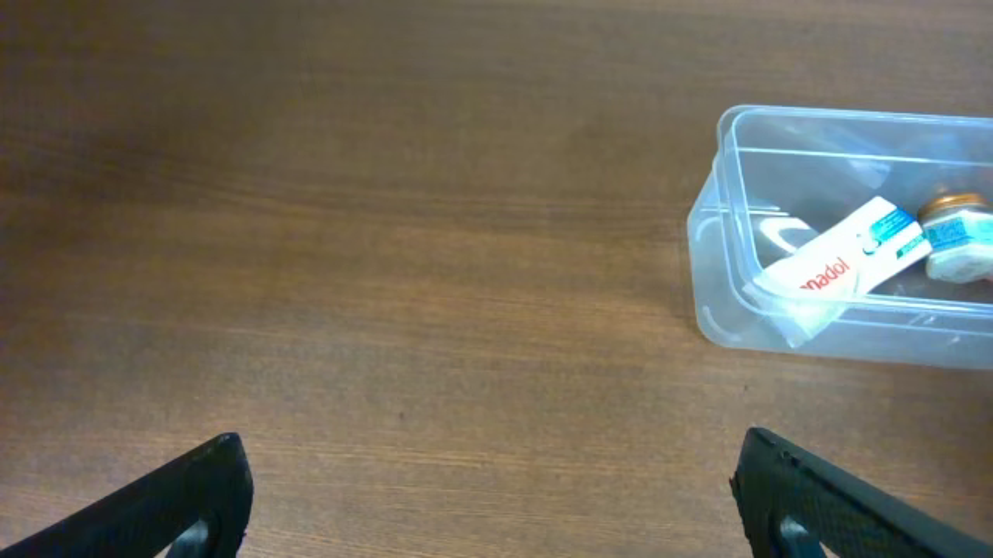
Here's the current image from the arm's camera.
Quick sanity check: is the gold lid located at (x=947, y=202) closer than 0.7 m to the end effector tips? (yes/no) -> Yes
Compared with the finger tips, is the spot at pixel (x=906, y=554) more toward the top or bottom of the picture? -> Bottom
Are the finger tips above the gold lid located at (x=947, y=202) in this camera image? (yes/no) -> No
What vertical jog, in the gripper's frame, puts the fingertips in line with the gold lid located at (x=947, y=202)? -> Down by 0.032 m
